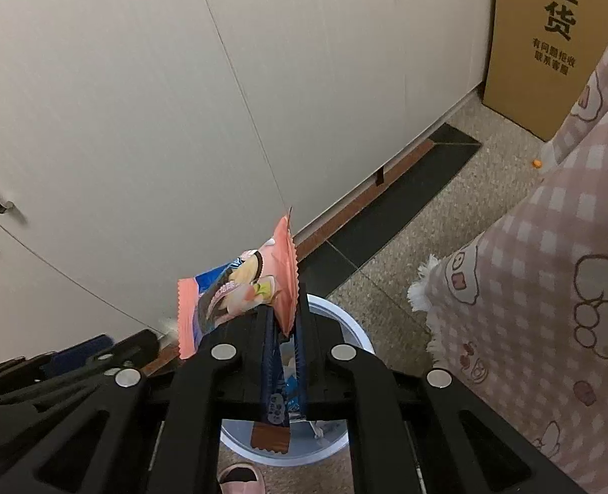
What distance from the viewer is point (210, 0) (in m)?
0.264

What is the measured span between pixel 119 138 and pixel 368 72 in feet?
1.497

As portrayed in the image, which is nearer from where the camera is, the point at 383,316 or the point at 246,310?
the point at 246,310

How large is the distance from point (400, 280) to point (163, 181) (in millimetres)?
547

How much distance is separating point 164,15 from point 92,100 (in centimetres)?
12.8

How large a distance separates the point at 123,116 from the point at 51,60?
12.1 cm

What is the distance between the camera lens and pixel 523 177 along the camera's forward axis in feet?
2.471

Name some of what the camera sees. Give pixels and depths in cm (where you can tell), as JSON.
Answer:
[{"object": "pink slipper", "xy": [244, 492]}, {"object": "pink checked cloth", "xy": [582, 282]}, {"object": "cookie wrapper", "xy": [239, 297], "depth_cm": 11.7}]

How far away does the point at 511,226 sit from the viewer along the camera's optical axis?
170 mm

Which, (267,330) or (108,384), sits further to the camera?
(267,330)

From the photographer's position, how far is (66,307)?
1.347ft

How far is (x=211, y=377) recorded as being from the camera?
7.0 centimetres

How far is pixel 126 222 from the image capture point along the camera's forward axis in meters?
0.400

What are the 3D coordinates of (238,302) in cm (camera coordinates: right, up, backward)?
(-2.5, -2.2, -11.6)

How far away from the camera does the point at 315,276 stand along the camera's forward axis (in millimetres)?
748

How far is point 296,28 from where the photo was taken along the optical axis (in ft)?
1.190

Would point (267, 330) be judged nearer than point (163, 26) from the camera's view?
Yes

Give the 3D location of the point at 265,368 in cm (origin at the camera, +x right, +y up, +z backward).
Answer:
(-1.0, -3.4, -8.2)
